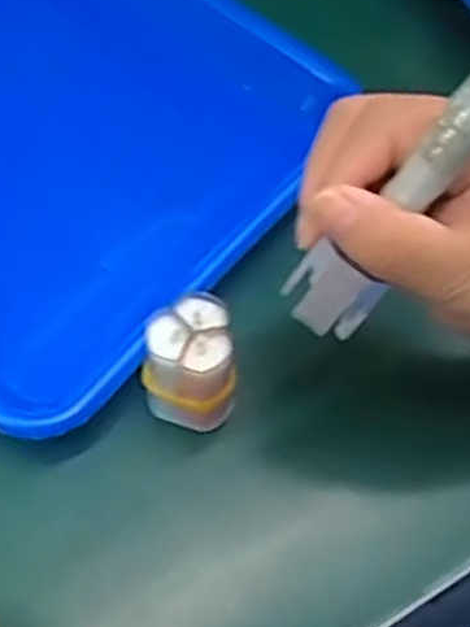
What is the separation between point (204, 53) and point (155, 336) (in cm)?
21.4

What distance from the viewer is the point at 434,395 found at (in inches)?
16.24

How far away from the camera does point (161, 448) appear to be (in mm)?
437

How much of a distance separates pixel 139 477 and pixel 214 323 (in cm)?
12.2

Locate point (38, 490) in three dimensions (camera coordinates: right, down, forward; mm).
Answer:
(-98, 88, 442)

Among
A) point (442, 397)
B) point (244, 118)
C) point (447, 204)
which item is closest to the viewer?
point (447, 204)

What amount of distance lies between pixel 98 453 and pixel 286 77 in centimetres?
22.2

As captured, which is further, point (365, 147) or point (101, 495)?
point (101, 495)

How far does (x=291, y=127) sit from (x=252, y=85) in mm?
32

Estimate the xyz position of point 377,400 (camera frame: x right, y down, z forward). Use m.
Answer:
(0.067, 0.041, 0.417)

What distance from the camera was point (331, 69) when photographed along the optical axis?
0.470m

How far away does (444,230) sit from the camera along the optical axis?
0.999 feet

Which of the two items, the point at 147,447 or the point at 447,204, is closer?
the point at 447,204

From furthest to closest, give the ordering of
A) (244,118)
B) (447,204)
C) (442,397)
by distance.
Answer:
(244,118) → (442,397) → (447,204)

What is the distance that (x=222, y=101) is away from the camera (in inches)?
20.62

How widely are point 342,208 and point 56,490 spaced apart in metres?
0.226

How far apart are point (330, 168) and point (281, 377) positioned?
0.132 m

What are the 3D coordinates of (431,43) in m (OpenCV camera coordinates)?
(0.120, -0.163, 0.561)

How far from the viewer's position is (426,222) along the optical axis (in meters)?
0.304

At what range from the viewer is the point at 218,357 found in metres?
0.354

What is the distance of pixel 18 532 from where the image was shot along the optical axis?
0.447 m

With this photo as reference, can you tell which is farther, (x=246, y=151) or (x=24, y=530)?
(x=246, y=151)

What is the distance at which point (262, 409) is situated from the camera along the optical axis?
16.83 inches
